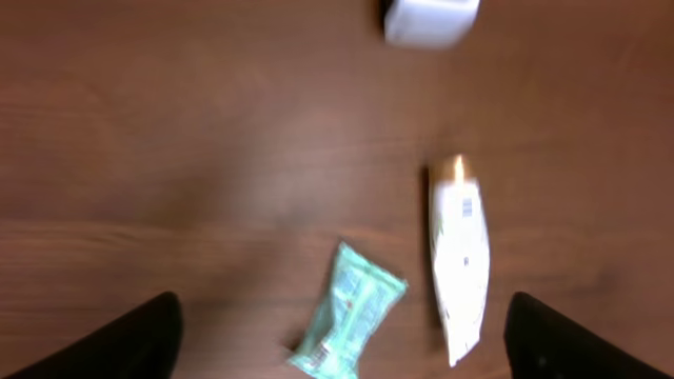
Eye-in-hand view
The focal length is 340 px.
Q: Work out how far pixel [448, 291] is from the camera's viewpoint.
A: approx. 14.2 inches
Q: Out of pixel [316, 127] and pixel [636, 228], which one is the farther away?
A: pixel [636, 228]
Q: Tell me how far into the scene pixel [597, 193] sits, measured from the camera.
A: approx. 18.2 inches
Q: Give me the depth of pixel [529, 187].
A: approx. 17.1 inches
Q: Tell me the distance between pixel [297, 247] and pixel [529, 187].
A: approx. 11.9 inches
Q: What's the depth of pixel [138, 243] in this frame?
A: approx. 12.5 inches
